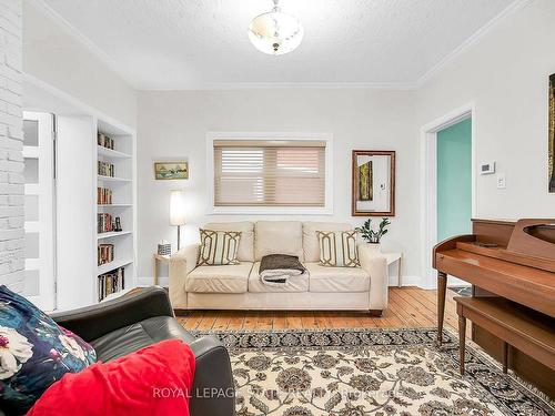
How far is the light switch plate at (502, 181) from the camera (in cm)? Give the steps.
Edges: (501, 173), (501, 189)
Actual size ~ 12.1 cm
Size in the image = 189 - 173 = 16 px
Focal length ~ 300 px
Depth = focal length * actual size / size in the image = 300 * 12.1 / 16 = 226.9 cm
